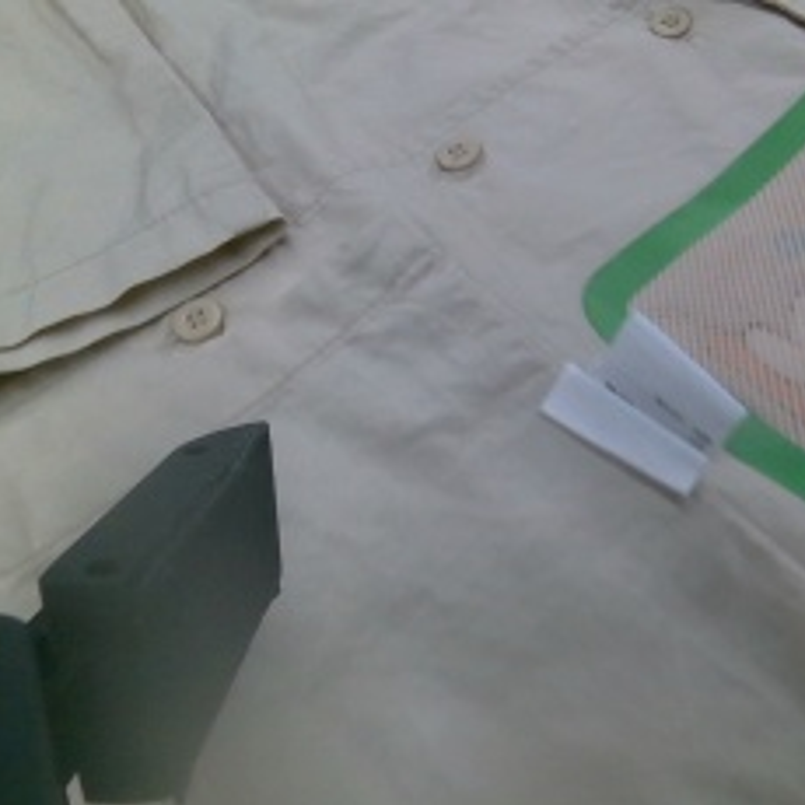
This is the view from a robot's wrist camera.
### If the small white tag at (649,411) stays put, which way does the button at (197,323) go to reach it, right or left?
right

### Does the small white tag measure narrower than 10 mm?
no

